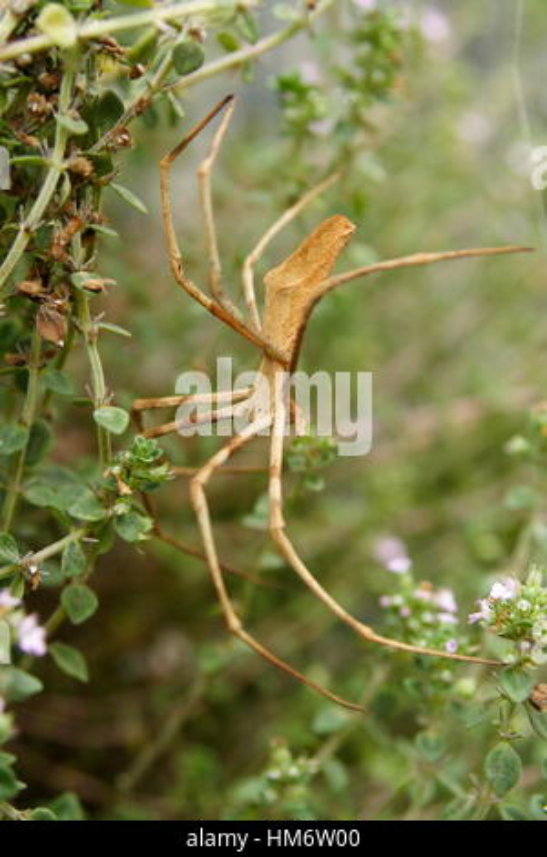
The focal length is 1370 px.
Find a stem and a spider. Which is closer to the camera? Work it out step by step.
Stem: pixel (95, 372), depth ≈ 14.4 cm
Spider: pixel (270, 374), depth ≈ 16.4 cm
Depths: 14.4 < 16.4
Closer: stem
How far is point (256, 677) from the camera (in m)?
0.217
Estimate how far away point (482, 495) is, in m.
0.228
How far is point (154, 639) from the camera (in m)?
0.227
